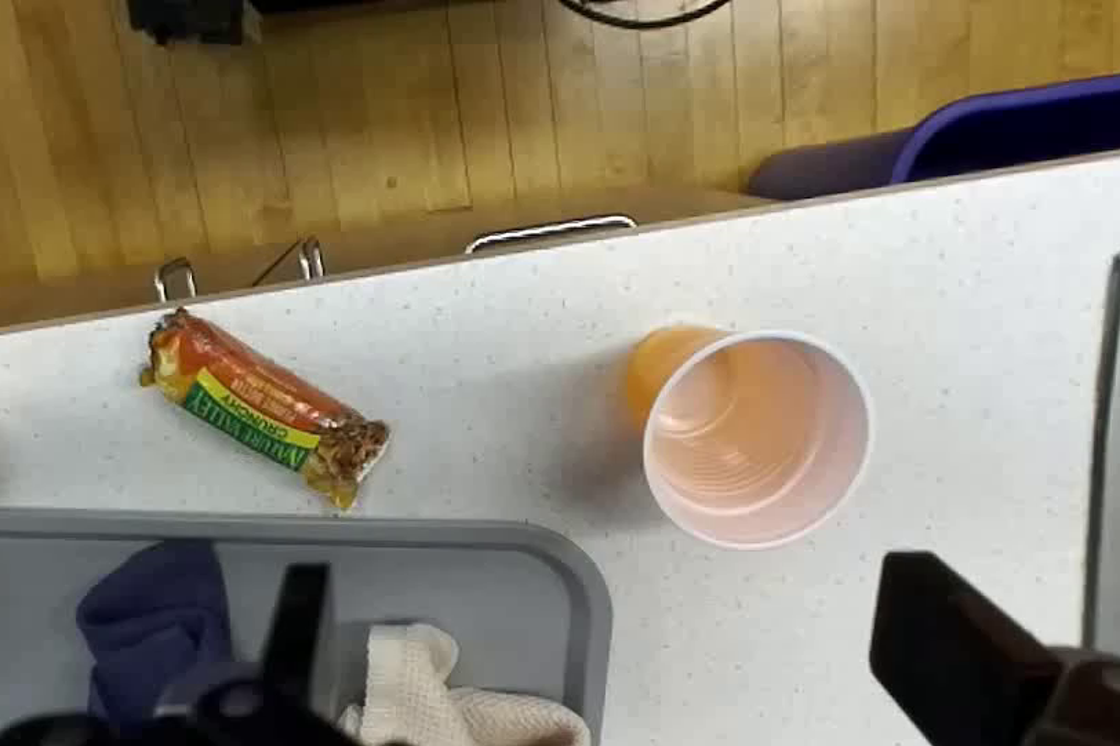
Is the beige cloth near <508, 739> to the left or right of the navy cloth near <152, 615> in the image?
Right.
Does the navy cloth near <152, 615> span more than 10 centimetres in width?
No.
To land on the navy cloth near <152, 615>, should the beige cloth near <508, 739> move up or down on screen?
Up.
